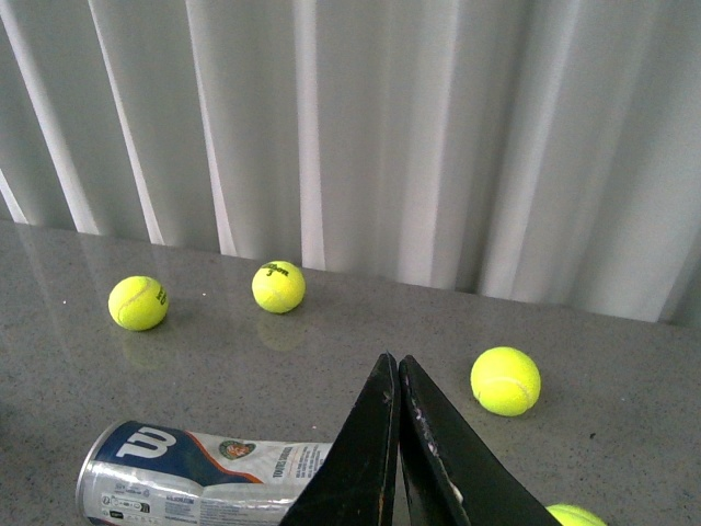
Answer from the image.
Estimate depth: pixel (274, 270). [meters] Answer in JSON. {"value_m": 0.566}
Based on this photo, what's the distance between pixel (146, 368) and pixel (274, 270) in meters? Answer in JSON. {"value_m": 0.189}
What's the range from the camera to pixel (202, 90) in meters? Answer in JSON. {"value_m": 0.575}
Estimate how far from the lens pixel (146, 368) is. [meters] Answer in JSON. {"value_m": 0.489}
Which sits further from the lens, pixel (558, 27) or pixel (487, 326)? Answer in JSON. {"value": "pixel (487, 326)"}
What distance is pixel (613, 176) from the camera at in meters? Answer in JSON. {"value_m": 0.542}
